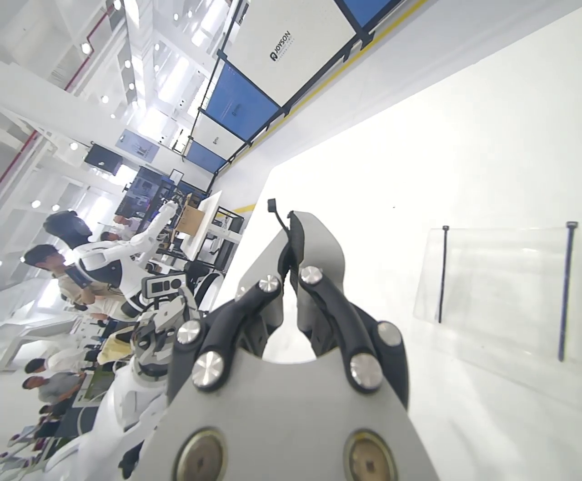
### From the camera's point of view, which is nearer: the spot at 195,15 or the spot at 343,161?
spot at 343,161

### How much distance lies between the spot at 343,161 and the spot at 195,15, point to point? I need it in m. Number only.
5.55

### Could you figure out which of the spot at 226,58 and the spot at 203,180 is farther away?
spot at 203,180

### does the spot at 299,36 exceed 0.9 m in distance from the camera
Reply YES or NO.
YES

